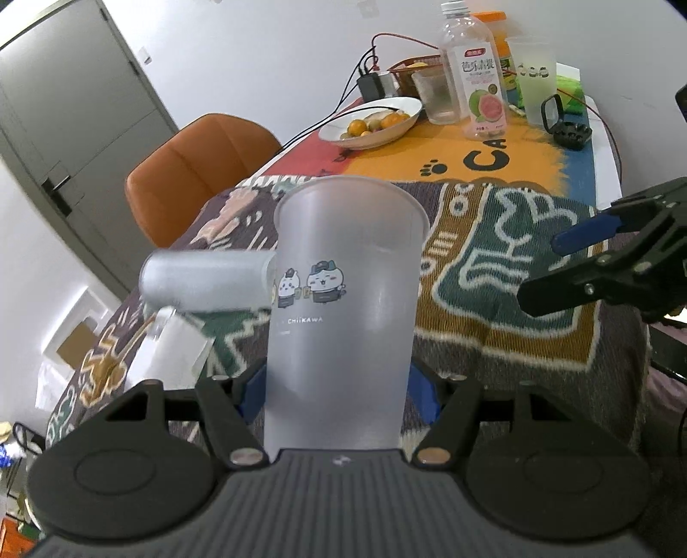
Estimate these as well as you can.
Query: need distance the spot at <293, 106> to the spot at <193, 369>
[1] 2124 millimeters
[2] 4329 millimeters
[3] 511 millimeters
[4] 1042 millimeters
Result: [4] 1042 millimeters
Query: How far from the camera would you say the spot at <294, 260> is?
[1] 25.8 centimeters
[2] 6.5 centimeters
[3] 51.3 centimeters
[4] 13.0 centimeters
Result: [4] 13.0 centimeters
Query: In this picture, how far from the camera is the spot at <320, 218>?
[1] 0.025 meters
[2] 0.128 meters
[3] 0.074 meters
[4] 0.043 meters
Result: [2] 0.128 meters
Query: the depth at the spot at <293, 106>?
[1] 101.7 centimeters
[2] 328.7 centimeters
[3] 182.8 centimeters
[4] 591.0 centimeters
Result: [1] 101.7 centimeters
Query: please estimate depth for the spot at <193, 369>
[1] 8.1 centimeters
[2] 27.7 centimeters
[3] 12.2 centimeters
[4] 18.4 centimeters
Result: [2] 27.7 centimeters
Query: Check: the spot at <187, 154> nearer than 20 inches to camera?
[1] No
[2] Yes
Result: [1] No
